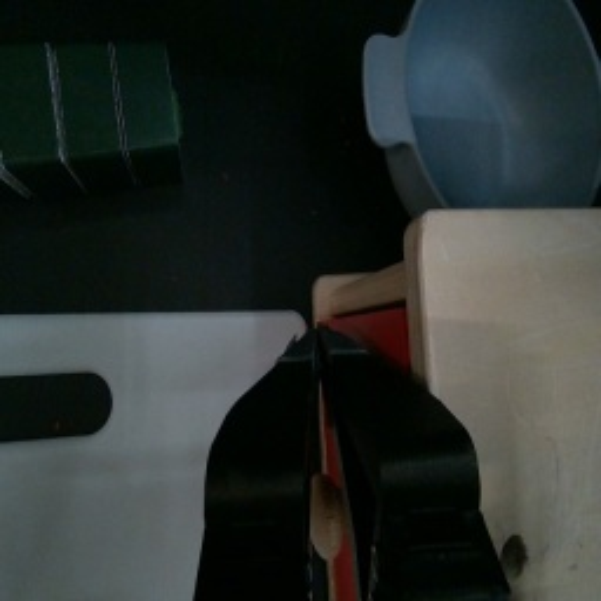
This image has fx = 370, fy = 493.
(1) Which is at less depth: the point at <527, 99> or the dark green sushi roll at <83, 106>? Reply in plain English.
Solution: Should be the dark green sushi roll at <83, 106>.
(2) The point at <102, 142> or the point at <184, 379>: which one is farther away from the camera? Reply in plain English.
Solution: I'd go with the point at <184, 379>.
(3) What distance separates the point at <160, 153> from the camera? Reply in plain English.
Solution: About 18.4 centimeters.
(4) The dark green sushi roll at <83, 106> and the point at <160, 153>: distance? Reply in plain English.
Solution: About 3.6 centimeters.
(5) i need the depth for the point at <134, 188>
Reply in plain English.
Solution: It's roughly 21.2 centimeters from the lens.
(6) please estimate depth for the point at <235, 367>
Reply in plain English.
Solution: Close to 21.8 centimeters.
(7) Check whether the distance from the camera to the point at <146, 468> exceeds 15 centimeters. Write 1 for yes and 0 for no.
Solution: 1
